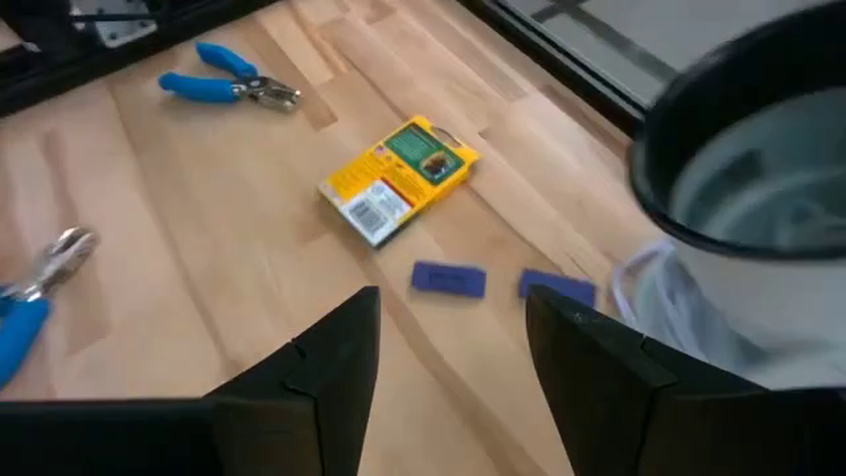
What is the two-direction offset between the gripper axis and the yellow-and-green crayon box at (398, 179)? 28 millimeters to the left, 22 millimeters down
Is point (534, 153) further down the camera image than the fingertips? no
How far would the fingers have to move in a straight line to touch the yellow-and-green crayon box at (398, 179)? 238 millimeters
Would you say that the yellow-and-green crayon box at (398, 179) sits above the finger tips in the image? yes
